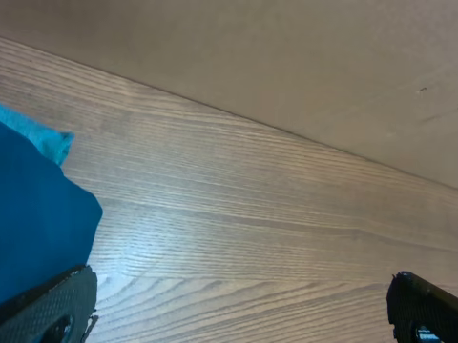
[request] how much to nudge the hand left or right for the blue fabric at (19, 217)
A rough figure will do.
[reply] 16 centimeters to the left to line up with the blue fabric at (19, 217).
[request] What's the remaining forward stroke to the blue fabric at (19, 217)? A rough figure will do.
[reply] The blue fabric at (19, 217): 11 centimeters.
